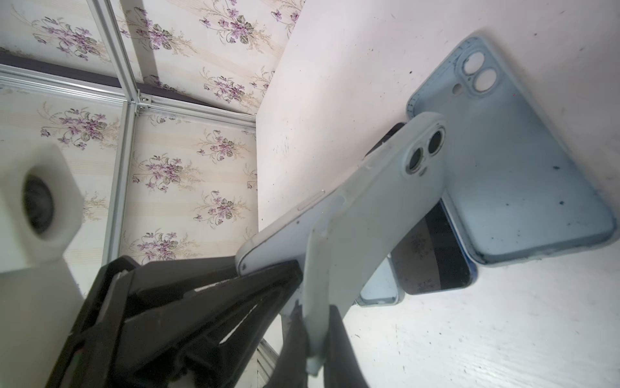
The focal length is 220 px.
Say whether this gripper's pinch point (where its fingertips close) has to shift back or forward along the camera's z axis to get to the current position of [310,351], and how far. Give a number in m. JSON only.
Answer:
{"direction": "back", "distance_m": 0.022}

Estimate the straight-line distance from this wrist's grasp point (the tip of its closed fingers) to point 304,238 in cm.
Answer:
3.6

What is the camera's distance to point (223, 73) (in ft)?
2.256

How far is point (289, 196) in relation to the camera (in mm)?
498

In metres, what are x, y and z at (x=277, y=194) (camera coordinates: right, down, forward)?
(-0.096, 0.007, 0.573)

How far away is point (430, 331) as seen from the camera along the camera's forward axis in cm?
19.2

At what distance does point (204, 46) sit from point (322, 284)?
735mm

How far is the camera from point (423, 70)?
0.209 meters

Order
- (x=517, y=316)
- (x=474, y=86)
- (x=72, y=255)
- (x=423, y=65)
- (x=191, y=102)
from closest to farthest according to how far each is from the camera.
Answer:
(x=517, y=316) → (x=474, y=86) → (x=423, y=65) → (x=72, y=255) → (x=191, y=102)

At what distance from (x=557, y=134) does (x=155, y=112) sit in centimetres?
92.8

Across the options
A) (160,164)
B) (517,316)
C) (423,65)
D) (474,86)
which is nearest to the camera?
(517,316)

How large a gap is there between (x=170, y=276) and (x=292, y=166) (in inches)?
15.39

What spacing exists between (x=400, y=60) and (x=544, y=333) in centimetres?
24.0

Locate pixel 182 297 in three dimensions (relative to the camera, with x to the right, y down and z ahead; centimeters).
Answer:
(-6.8, 5.1, 11.2)

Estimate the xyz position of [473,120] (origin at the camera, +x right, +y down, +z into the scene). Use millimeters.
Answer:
(122, -52, 167)

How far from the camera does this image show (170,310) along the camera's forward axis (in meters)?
0.095

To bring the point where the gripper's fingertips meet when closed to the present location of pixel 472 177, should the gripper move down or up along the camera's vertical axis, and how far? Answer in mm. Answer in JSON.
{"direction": "up", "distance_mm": 60}

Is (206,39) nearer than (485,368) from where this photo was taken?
No

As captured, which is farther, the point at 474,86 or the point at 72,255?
the point at 72,255

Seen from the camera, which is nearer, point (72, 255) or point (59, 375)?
point (59, 375)

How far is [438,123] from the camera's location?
5.17 inches

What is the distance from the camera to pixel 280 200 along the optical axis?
0.552 meters

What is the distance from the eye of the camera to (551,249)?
128 mm

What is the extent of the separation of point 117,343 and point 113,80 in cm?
89.6

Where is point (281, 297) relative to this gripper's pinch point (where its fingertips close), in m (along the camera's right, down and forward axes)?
(-0.017, 0.004, 0.026)

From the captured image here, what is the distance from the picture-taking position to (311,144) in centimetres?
41.2

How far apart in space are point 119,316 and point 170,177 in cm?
73.2
